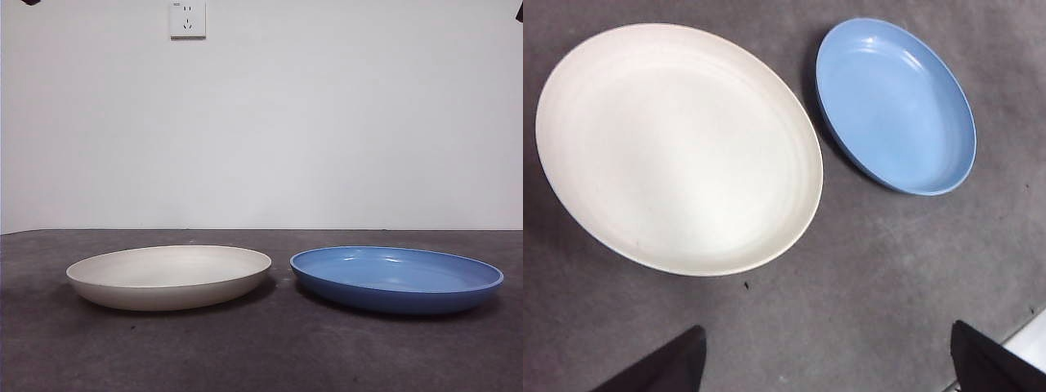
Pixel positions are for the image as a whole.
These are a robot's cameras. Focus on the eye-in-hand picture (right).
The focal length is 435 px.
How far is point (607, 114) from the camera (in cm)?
31.4
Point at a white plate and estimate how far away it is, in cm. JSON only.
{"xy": [677, 144], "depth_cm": 33.5}
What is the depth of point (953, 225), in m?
0.46
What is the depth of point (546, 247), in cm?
27.4
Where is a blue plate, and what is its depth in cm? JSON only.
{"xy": [897, 101], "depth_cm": 47.7}
